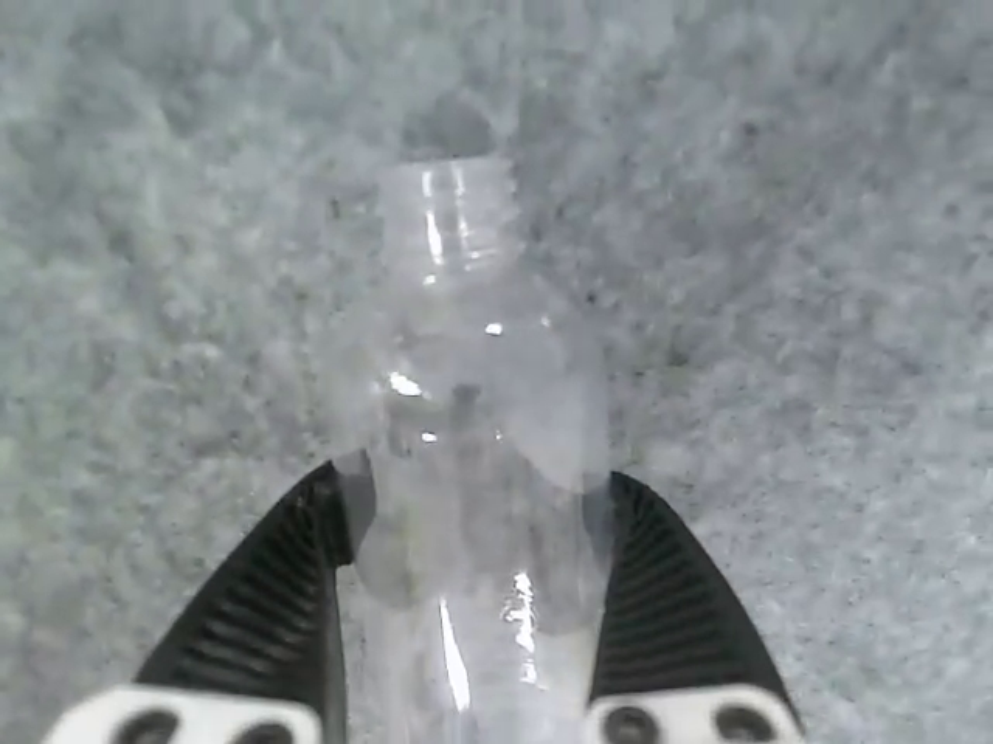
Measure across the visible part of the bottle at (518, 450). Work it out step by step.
Actual size ≈ 4.3 cm
Edges: (366, 450), (607, 450)
Size in the image = 607 − 366 = 241 px
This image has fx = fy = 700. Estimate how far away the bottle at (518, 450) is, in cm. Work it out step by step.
Depth = focal length × actual size / size in the image = 700 × 4.3 / 241 = 12.5 cm
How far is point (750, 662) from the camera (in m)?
0.084
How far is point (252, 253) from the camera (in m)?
0.117
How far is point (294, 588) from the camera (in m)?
0.099
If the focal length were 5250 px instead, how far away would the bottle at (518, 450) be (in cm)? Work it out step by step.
Depth = focal length × actual size / size in the image = 5250 × 4.3 / 241 = 93.7 cm
